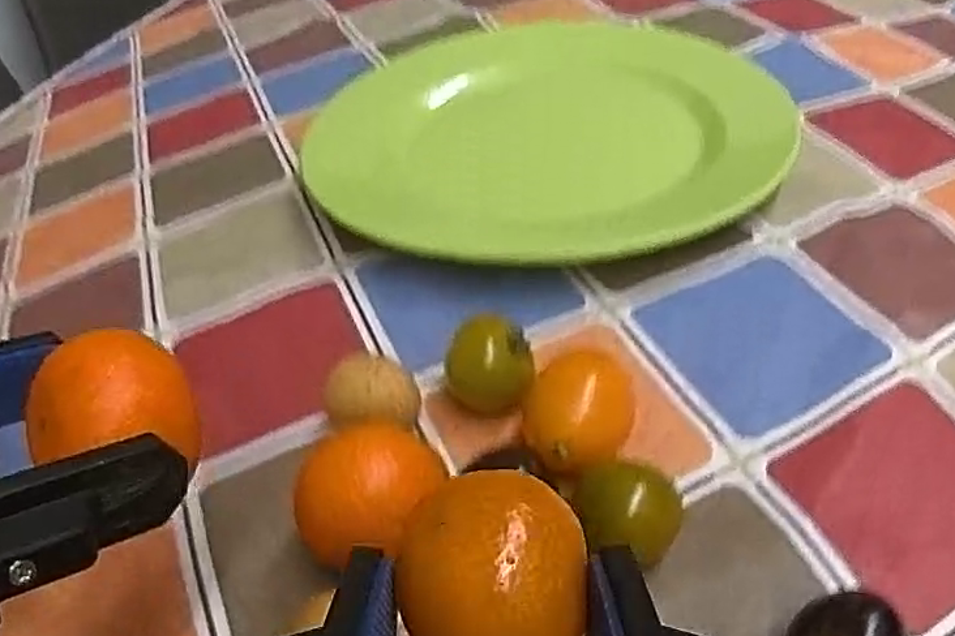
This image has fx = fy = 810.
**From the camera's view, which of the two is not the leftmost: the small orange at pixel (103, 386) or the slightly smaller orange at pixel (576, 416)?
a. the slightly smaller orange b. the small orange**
a. the slightly smaller orange

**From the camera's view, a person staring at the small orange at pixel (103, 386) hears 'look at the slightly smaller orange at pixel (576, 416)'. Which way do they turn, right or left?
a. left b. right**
b. right

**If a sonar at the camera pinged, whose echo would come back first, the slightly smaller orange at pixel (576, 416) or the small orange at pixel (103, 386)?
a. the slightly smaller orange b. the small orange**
b. the small orange

